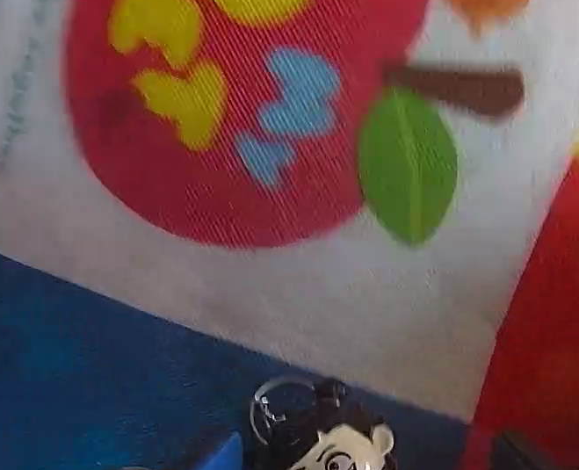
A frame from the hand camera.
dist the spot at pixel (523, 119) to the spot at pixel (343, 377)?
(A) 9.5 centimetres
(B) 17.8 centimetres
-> A
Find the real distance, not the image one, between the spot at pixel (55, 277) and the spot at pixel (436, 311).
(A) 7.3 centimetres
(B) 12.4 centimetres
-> B
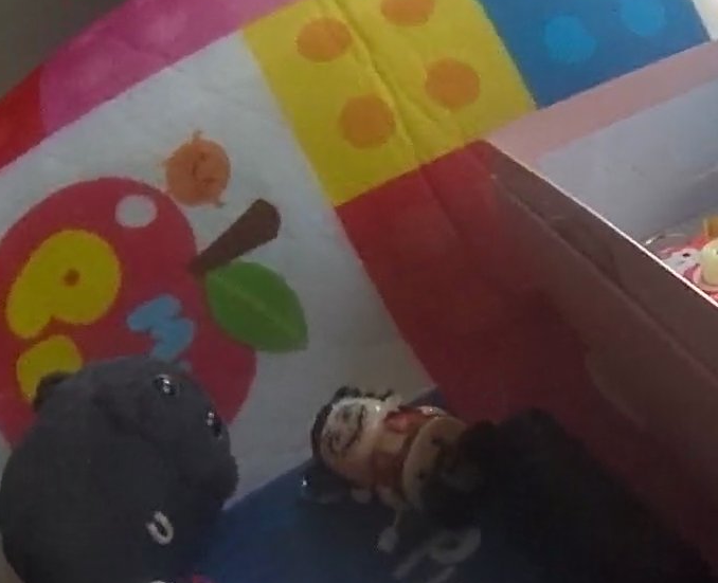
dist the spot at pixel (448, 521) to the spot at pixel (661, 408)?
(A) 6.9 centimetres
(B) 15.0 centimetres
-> A
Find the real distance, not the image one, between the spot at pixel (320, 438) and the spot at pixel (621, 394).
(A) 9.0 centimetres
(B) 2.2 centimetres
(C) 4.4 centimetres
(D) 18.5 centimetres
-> A
